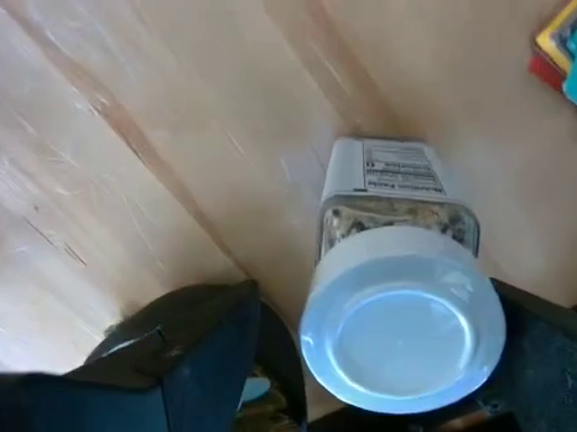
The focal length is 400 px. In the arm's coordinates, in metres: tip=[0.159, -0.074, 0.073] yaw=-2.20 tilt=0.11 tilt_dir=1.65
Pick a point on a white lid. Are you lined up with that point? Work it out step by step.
White lid: pixel (403, 327)
Spot straight below the gripper: (363, 296)
Error right in the image ~ 0.008 m
Error up in the image ~ 0.011 m (measured parallel to the ground, though from here the point appears below the landing spot)
Image right, in the arm's axes = (cos(yaw), sin(yaw)) = (cos(-2.20), sin(-2.20)) = (-0.589, -0.808)
Image up, in the arm's axes = (-sin(yaw), cos(yaw)) = (0.808, -0.589)
Move = error right * image right + error up * image up = 0.008 * (-0.589, -0.808) + 0.011 * (0.808, -0.589) = (0.004, -0.013) m
Goal = tip + move = (0.159, -0.074) + (0.004, -0.013) = (0.163, -0.087) m
Distance to move = sqrt(0.004**2 + (-0.013)**2) = 0.014 m
Lined up (within 0.02 m)? 0.014 < 0.02, so yes
